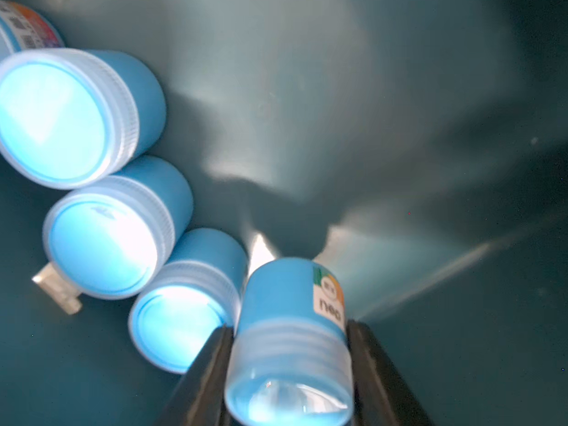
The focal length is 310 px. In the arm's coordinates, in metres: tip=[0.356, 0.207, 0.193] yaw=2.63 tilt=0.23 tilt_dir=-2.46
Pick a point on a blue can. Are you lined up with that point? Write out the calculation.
Blue can: pixel (291, 380)
Spot straight below the gripper: (294, 344)
Offset right in the image ≈ -0.002 m
Offset up in the image ≈ 0.006 m, after correcting for the viewing angle (in raw pixels, the point is below the landing spot)
Image right, in the arm's axes = (cos(yaw), sin(yaw)) = (cos(2.63), sin(2.63)) = (-0.872, 0.490)
Image up, in the arm's axes = (-sin(yaw), cos(yaw)) = (-0.490, -0.872)
Move = offset right · image right + offset up · image up = -0.002 · (-0.872, 0.490) + 0.006 · (-0.490, -0.872) = (-0.001, -0.006) m
Goal = tip + move = (0.356, 0.207) + (-0.001, -0.006) = (0.355, 0.201) m
Length of the move = √((-0.001)² + (-0.006)²) = 0.006 m
Lined up (within 0.02 m)? 0.006 < 0.02, so yes
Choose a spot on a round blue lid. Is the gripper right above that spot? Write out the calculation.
Round blue lid: pixel (49, 122)
Spot straight below the gripper: (294, 344)
Offset right in the image ≈ -0.071 m
Offset up in the image ≈ 0.062 m
Image right, in the arm's axes = (cos(yaw), sin(yaw)) = (cos(2.63), sin(2.63)) = (-0.872, 0.490)
Image up, in the arm's axes = (-sin(yaw), cos(yaw)) = (-0.490, -0.872)
Move = offset right · image right + offset up · image up = -0.071 · (-0.872, 0.490) + 0.062 · (-0.490, -0.872) = (0.032, -0.089) m
Goal = tip + move = (0.356, 0.207) + (0.032, -0.089) = (0.388, 0.118) m
Length of the move = √(0.032² + (-0.089)²) = 0.095 m
Lined up (within 0.02 m)? 0.095 ≥ 0.02, so no
